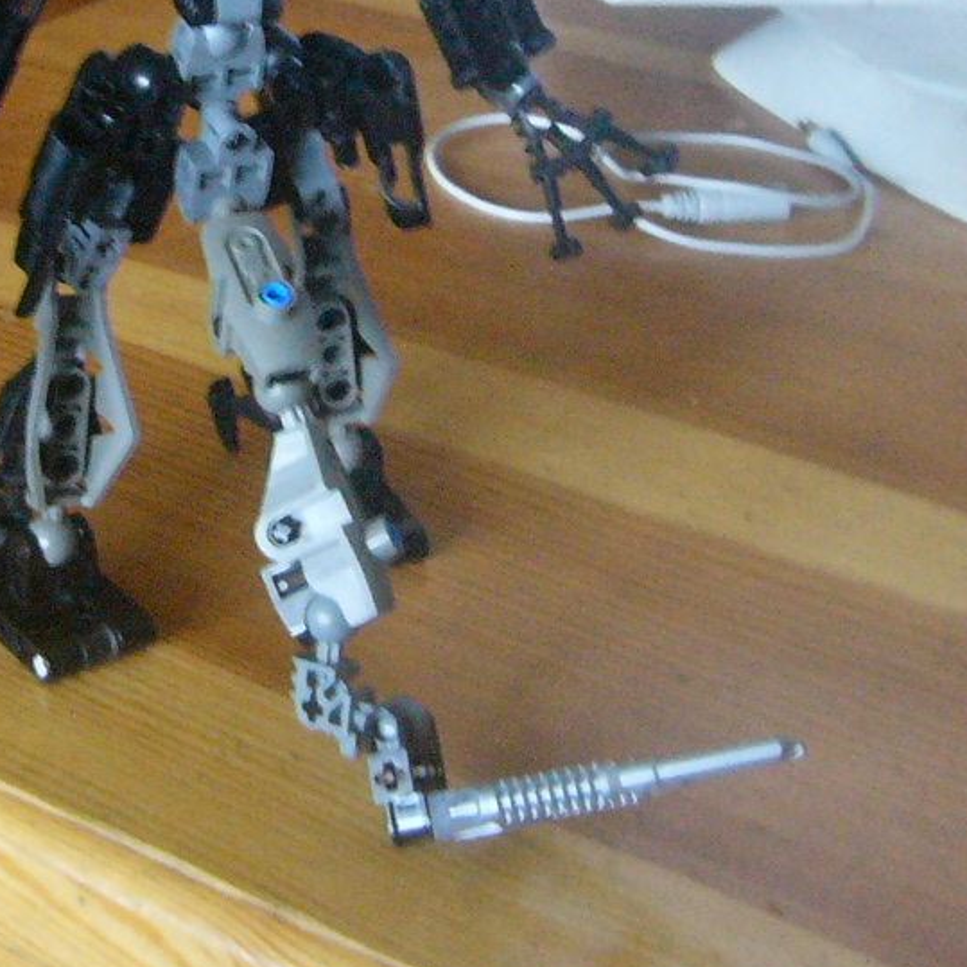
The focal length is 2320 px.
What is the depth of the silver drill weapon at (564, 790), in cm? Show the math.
Endpoints: (299, 658), (798, 759)
Actual span ≈ 8.7 cm
Span in the image = √((798 - 299)² + (759 - 658)²) = 509 px
Distance from the camera = focal length · actual span / span in the image = 2320 · 8.7 / 509 = 39.7 cm
